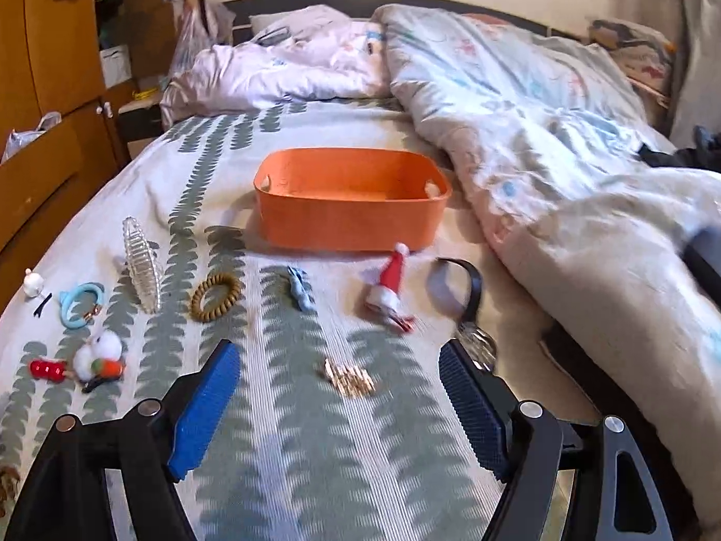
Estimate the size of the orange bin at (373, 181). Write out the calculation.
Physical size ≈ 18.3 cm
Edge pixels: (257, 198), (447, 200)
Size in the image = √((447 - 257)² + (200 - 198)²) = 190 px
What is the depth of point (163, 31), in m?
1.21
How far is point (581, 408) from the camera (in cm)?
19.7
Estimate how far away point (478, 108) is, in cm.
59.5
